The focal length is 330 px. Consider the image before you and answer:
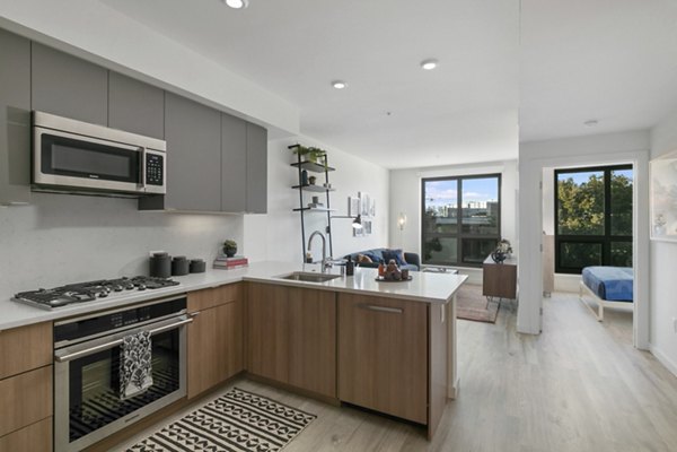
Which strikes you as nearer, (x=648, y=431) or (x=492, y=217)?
(x=648, y=431)

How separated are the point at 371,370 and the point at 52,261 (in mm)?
2140

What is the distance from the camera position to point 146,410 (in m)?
2.04

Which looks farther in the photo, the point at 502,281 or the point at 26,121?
the point at 502,281

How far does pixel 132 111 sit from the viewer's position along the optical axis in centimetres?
222

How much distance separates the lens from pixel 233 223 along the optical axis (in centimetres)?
341

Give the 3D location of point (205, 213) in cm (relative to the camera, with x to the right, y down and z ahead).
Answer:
(-118, -12, 295)

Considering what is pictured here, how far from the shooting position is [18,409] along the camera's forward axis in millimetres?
1511

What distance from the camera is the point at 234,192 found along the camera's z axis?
301 cm

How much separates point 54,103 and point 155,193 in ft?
2.40

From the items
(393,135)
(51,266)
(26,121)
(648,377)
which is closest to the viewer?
(26,121)

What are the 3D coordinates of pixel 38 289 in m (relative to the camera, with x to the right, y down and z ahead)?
(-1.80, 0.38, 2.00)

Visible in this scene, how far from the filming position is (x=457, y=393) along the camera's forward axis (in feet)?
8.41

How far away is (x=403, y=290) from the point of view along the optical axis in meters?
2.11

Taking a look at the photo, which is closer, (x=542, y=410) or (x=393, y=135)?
(x=542, y=410)

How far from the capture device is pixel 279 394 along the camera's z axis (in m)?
2.54

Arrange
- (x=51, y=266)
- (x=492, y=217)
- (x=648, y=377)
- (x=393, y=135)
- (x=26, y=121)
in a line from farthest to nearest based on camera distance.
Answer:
1. (x=492, y=217)
2. (x=393, y=135)
3. (x=648, y=377)
4. (x=51, y=266)
5. (x=26, y=121)

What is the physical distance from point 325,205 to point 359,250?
153 cm

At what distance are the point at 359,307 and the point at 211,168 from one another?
1.68m

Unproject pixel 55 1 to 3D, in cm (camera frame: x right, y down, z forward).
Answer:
(-148, -118, 174)

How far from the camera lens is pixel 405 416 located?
206 cm

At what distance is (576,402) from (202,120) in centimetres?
359

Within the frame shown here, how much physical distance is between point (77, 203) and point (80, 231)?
0.60 ft
